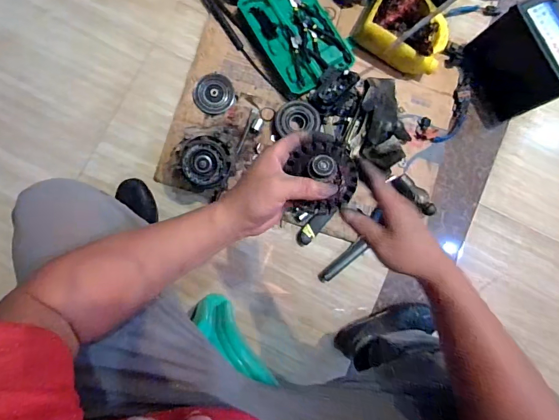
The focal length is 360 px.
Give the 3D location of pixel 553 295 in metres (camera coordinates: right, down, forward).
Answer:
(0.741, 0.229, 1.077)

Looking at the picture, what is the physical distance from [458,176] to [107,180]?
93.5cm

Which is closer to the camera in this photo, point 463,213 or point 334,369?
point 334,369

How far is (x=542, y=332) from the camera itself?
3.595ft

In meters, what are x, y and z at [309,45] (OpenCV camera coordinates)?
(0.077, -0.433, 0.949)

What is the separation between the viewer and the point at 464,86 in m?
1.014

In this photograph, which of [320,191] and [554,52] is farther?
[554,52]

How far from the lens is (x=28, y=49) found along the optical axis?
2.893ft

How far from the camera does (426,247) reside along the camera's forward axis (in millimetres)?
412

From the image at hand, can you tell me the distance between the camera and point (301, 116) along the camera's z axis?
928 mm

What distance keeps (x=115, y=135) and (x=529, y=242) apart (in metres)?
1.174

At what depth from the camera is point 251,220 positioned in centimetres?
38.2

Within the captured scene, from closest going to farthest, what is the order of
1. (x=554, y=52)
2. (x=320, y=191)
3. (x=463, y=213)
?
(x=320, y=191) < (x=554, y=52) < (x=463, y=213)

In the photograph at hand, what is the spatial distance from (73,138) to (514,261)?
1244mm

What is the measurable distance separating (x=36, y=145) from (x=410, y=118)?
0.998m

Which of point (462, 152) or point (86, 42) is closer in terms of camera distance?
point (86, 42)

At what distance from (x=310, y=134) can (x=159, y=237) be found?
20.1 centimetres

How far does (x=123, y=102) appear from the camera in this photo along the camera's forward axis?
90.7 cm

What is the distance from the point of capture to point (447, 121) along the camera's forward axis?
3.408ft

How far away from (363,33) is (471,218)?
574 millimetres

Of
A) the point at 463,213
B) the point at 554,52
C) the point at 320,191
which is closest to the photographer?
the point at 320,191

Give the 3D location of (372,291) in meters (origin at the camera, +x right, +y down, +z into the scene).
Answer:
(0.237, 0.209, 0.980)

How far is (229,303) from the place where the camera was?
880 millimetres
